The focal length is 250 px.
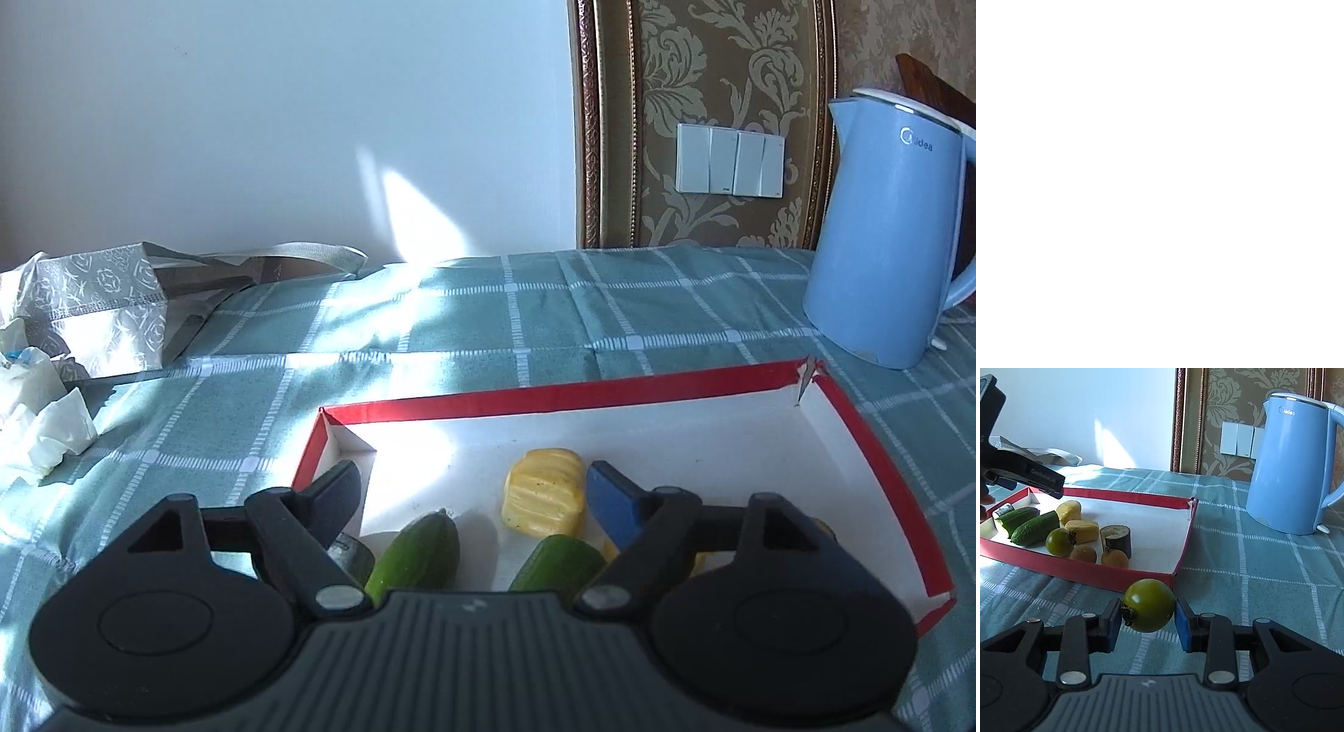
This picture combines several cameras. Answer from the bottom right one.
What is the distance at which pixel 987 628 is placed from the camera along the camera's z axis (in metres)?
0.194

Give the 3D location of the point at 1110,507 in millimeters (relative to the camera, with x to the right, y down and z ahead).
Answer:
(-85, -69, 406)

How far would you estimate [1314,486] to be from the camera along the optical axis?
0.352 meters

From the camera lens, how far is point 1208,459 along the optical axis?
66.3 centimetres

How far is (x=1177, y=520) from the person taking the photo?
388 mm

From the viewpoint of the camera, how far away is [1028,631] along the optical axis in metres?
0.075

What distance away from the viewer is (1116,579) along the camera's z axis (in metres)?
0.244

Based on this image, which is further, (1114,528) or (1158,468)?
(1158,468)

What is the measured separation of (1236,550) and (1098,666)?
0.238m

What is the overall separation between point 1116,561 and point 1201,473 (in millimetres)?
510

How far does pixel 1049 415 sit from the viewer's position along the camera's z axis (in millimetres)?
743

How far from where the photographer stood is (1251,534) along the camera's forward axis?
38.3 centimetres

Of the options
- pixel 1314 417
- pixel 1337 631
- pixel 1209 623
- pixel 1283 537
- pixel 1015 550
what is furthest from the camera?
pixel 1283 537

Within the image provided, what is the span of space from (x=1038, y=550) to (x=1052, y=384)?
717 millimetres

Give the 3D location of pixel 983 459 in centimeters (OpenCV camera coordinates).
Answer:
(-15.5, -7.8, 17.0)

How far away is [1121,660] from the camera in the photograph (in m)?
0.191

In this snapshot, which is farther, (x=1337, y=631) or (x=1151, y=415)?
(x=1151, y=415)

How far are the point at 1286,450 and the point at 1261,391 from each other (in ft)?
1.063

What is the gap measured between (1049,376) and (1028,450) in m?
0.318

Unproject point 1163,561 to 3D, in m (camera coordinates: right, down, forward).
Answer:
(0.002, 0.014, 0.303)

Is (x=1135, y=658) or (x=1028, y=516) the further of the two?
(x=1028, y=516)

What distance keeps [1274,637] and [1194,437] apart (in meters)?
0.646

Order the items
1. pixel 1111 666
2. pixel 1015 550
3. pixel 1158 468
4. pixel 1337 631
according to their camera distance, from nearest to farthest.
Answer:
pixel 1111 666, pixel 1337 631, pixel 1015 550, pixel 1158 468
